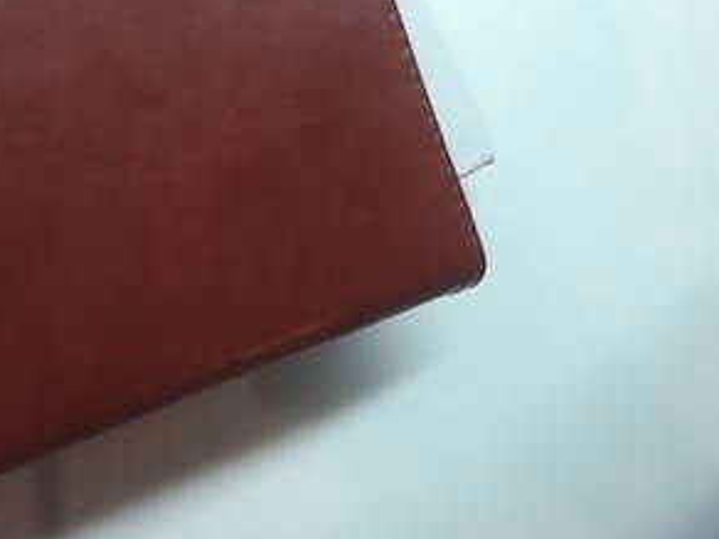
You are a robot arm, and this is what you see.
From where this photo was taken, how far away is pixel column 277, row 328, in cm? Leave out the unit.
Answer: 22.1
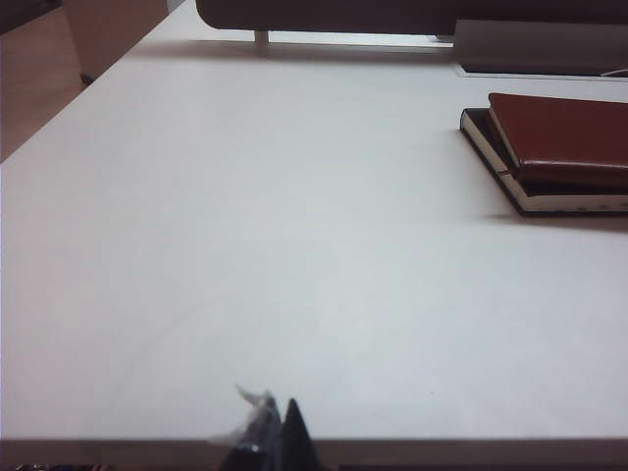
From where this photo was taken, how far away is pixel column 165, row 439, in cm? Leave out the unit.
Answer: 21.5
